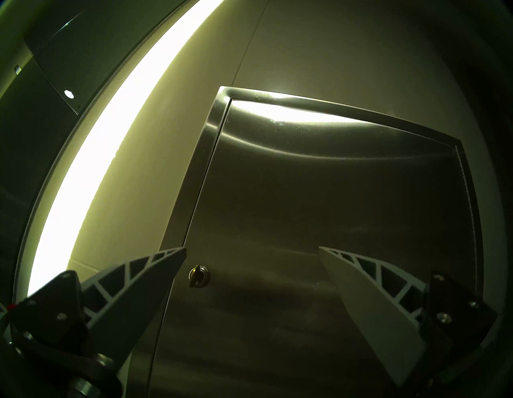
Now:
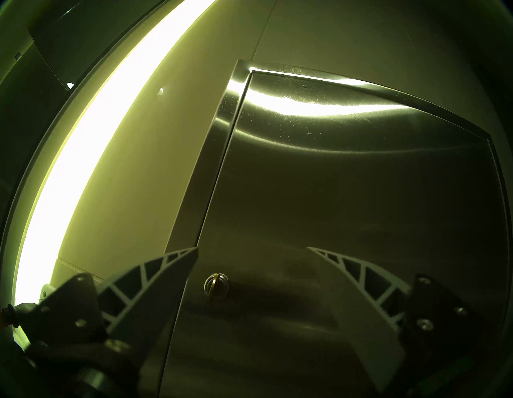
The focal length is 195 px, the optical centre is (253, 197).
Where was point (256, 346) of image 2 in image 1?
[228, 323]
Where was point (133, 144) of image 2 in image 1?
[132, 163]
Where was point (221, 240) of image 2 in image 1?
[202, 241]
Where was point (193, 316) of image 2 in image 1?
[181, 299]
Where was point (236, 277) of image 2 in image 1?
[214, 269]
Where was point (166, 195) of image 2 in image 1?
[159, 205]
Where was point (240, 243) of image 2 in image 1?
[217, 242]
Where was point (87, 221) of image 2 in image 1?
[95, 227]
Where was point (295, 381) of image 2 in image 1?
[259, 352]
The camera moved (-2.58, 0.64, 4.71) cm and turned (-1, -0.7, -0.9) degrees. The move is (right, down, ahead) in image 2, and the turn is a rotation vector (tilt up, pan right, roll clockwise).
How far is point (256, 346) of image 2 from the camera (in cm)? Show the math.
Match in image 1: (228, 323)
Lens distortion: too large to triangulate
Depth by eye ≈ 13.4 cm
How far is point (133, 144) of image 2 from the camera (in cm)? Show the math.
Match in image 1: (132, 163)
Lens distortion: too large to triangulate
Depth by eye ≈ 20.9 cm
